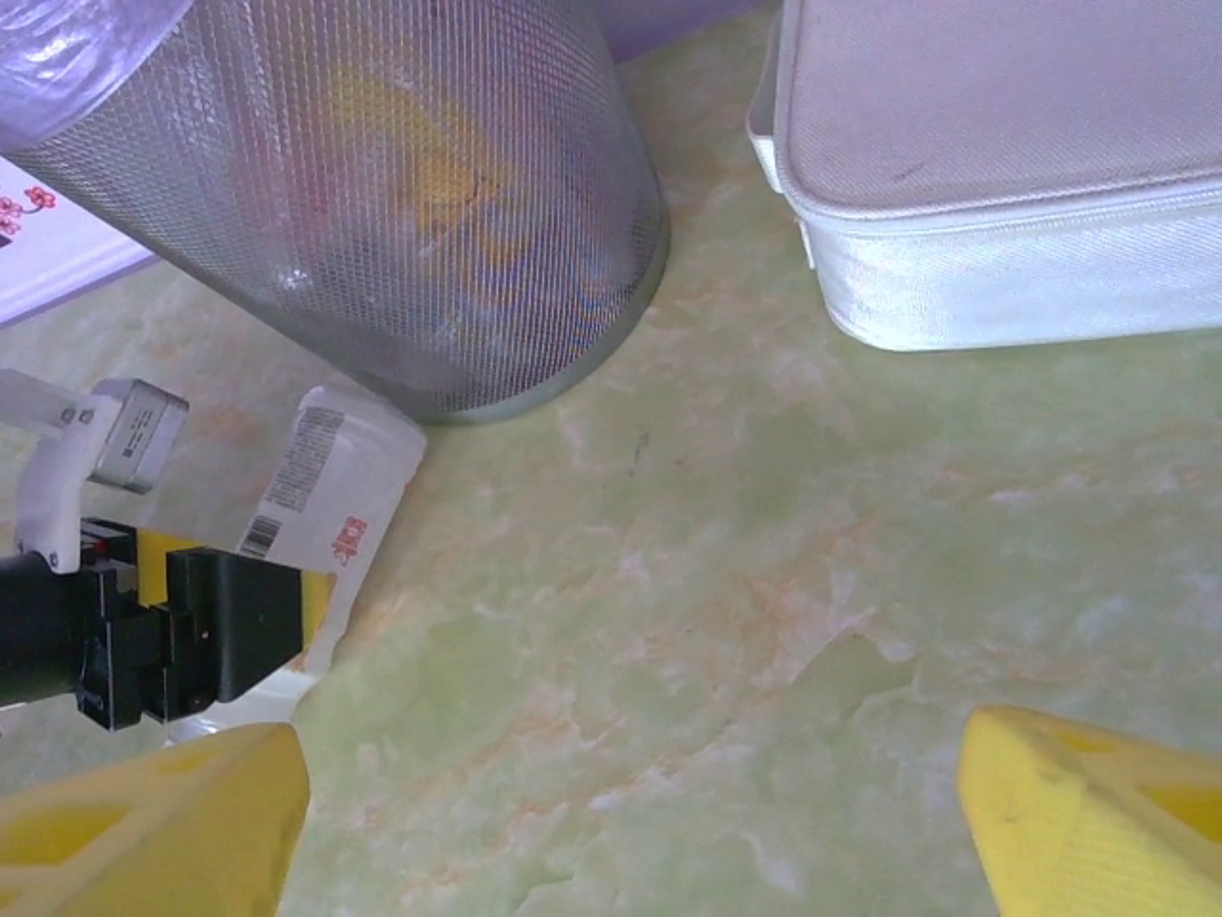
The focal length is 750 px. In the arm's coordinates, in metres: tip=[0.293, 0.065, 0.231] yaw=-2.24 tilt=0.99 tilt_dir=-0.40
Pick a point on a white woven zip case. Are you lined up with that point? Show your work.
White woven zip case: pixel (999, 170)
Going straight down, the gripper lands at: (856, 822)
Error right in the picture ~ 0.092 m
Error up in the picture ~ 0.194 m
Picture right, in the arm's axes = (cos(yaw), sin(yaw)) = (cos(-2.24), sin(-2.24)) = (-0.620, -0.784)
Picture up, in the arm's axes = (-sin(yaw), cos(yaw)) = (0.784, -0.620)
Move = error right * picture right + error up * picture up = 0.092 * (-0.620, -0.784) + 0.194 * (0.784, -0.620) = (0.095, -0.192) m
Goal = tip + move = (0.293, 0.065) + (0.095, -0.192) = (0.388, -0.127) m
Length of the move = sqrt(0.095**2 + (-0.192)**2) = 0.214 m
Lined up (within 0.02 m)? 0.214 >= 0.02, so no
